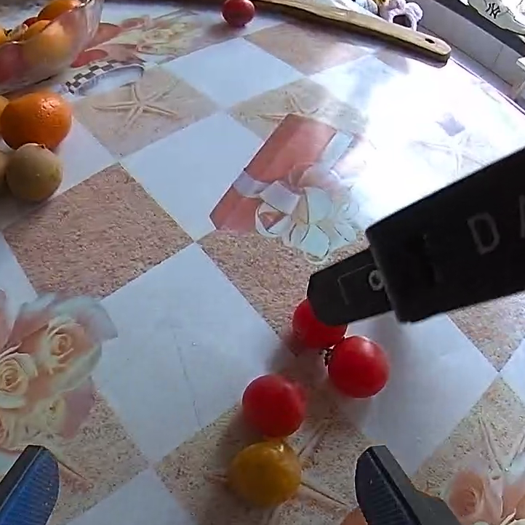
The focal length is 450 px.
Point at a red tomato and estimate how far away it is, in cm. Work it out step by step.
Pixel: (273, 403)
Edge pixels: (249, 384), (300, 425)
Size in pixels = sqrt((300 - 249)^2 + (425 - 384)^2) = 65 px
Real size: about 2.1 cm
Distance = focal length * real size / size in pixels = 450 * 2.1 / 65 = 14.5 cm
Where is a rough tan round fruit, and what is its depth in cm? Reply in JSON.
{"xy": [34, 173], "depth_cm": 18.0}
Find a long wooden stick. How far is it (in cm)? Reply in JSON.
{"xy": [422, 45], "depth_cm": 24.9}
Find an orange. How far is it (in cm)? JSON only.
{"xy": [34, 117], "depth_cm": 18.3}
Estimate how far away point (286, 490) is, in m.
0.13
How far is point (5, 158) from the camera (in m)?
0.18
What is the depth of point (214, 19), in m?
0.27
